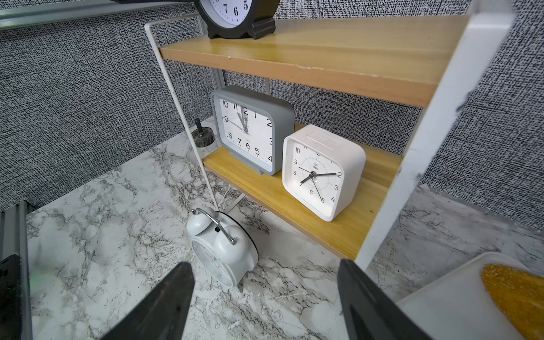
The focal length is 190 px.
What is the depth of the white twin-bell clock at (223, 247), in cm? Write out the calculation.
Actual size ≈ 12.8 cm
Opposite edges: (191, 209), (246, 273)
Size in the image = √((246 - 191)² + (273 - 209)²) = 84 px
Distance from the camera = focal length × actual size / size in the image = 190 × 12.8 / 84 = 29.0 cm
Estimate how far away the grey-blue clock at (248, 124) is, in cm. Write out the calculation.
Actual size ≈ 11.7 cm
Opposite edges: (237, 158), (259, 92)
Size in the image = √((259 - 237)² + (158 - 92)²) = 70 px
Distance from the camera = focal length × actual size / size in the image = 190 × 11.7 / 70 = 31.8 cm
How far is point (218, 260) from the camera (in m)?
0.278
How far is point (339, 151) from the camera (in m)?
0.198
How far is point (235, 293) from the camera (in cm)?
33.8
